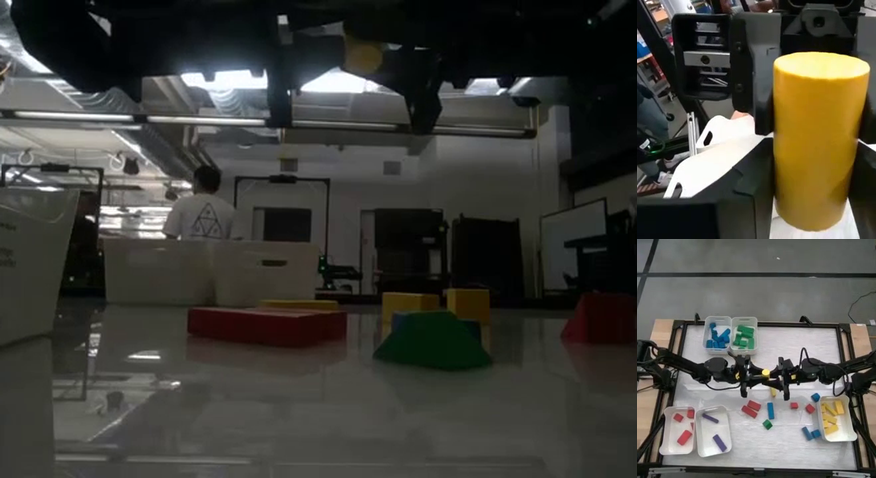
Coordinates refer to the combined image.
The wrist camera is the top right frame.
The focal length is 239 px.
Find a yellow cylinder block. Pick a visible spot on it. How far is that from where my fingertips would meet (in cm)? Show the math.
Where the fingertips would meet: pixel (806, 148), depth ≈ 10.9 cm
Yellow cylinder block: pixel (820, 134), depth ≈ 7.4 cm
Forward = object depth - fingertip depth = 7.4 - 10.9 = -3.5 cm
Right of the fingertips ≈ 0.1 cm
Down from the fingertips ≈ -1.0 cm
Straight-line distance = √(forward² + right² + down²) = √((-3.5)² + 0.1² + (-1.0)²) = 3.6 cm
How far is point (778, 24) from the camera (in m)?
0.12
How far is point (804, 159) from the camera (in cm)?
7.9
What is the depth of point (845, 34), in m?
0.14
